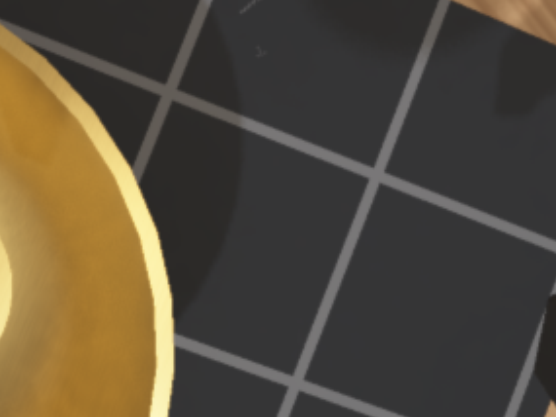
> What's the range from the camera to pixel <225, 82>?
Pixel <225, 82> is at a depth of 6.4 inches.
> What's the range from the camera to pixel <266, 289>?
Pixel <266, 289> is at a depth of 6.7 inches.
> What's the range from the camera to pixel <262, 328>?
Pixel <262, 328> is at a depth of 6.8 inches.
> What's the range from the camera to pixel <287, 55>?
Pixel <287, 55> is at a depth of 6.5 inches.
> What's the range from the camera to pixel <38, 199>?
Pixel <38, 199> is at a depth of 6.0 inches.
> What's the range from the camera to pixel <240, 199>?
Pixel <240, 199> is at a depth of 6.6 inches.
